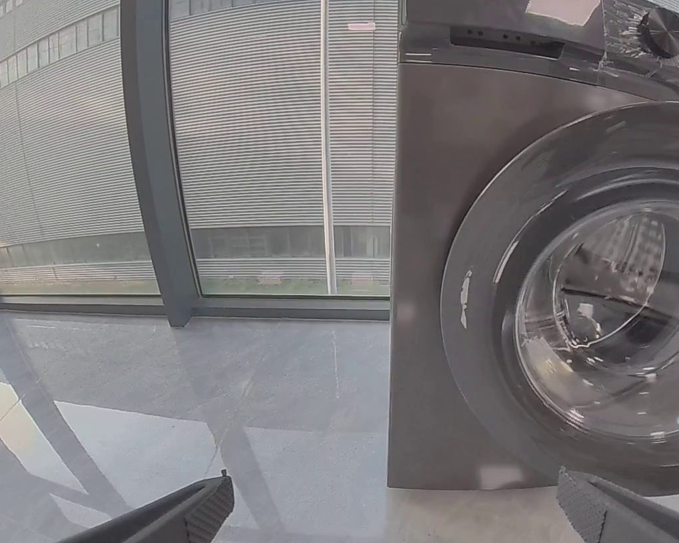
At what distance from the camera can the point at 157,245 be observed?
1.15 m

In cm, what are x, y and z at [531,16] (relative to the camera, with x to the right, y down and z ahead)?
(17.9, -26.0, 26.8)

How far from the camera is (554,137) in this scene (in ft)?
0.96

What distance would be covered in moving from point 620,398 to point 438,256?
370mm

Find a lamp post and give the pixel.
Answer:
(327,62)

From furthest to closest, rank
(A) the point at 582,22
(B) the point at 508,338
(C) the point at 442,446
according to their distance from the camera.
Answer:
(C) the point at 442,446, (B) the point at 508,338, (A) the point at 582,22

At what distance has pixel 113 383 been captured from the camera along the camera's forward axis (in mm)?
958

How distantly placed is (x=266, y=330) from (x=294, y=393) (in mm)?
356

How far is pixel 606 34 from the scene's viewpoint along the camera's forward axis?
0.26 metres

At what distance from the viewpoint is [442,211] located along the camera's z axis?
377mm

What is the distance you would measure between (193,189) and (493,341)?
44.89 inches

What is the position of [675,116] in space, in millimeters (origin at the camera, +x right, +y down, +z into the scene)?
(367, -189, 264)

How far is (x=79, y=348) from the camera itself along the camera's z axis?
1142mm

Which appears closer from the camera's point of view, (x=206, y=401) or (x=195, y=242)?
(x=206, y=401)

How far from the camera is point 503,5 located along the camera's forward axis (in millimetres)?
271

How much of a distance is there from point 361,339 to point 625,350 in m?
0.82

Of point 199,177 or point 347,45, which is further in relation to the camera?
point 199,177

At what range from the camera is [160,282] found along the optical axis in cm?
120.1
